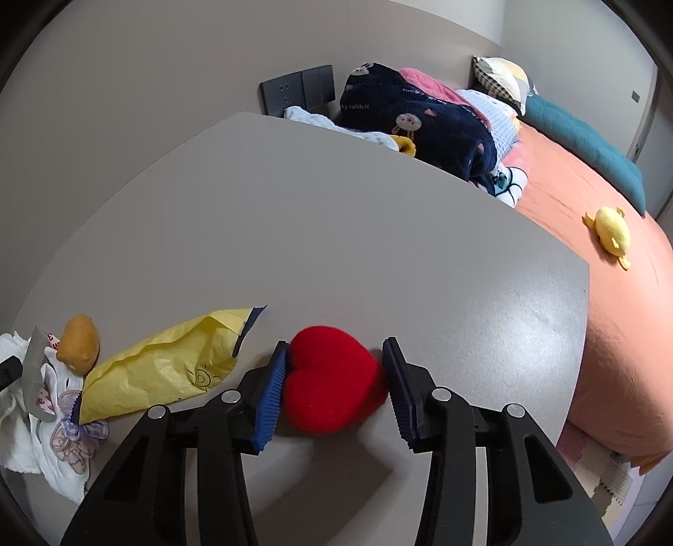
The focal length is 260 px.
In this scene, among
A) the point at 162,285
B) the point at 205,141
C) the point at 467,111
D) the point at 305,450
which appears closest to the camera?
the point at 305,450

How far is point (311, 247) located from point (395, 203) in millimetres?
75

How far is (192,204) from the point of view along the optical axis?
20.1 cm

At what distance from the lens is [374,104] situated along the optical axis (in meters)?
0.370

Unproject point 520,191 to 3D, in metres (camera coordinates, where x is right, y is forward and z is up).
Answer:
(0.526, 0.568, 0.260)

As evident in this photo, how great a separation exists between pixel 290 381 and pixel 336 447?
43mm

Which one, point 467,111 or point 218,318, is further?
point 467,111

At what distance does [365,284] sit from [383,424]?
7.9cm

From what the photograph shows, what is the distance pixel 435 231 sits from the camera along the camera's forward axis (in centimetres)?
17.2

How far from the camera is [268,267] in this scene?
16.0 centimetres

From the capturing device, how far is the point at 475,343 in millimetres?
128

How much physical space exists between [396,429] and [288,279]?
10.4 cm

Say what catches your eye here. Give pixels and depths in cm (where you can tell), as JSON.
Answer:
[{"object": "desk", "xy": [337, 210], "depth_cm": 18.6}, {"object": "red heart plush", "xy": [332, 378], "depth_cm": 9.6}, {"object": "yellow duck plush", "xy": [610, 235]}, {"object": "dark blanket", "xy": [421, 122], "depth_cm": 33.5}, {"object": "yellow bag", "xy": [168, 366], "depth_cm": 10.9}, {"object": "orange sheet", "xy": [628, 329]}]

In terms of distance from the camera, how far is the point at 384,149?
0.235 metres

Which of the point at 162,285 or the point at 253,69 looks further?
the point at 253,69

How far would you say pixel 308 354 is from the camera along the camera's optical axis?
0.101 metres

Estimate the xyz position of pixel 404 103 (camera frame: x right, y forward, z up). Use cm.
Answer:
(11.4, 35.0, 30.4)

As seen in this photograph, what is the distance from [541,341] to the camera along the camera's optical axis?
124mm
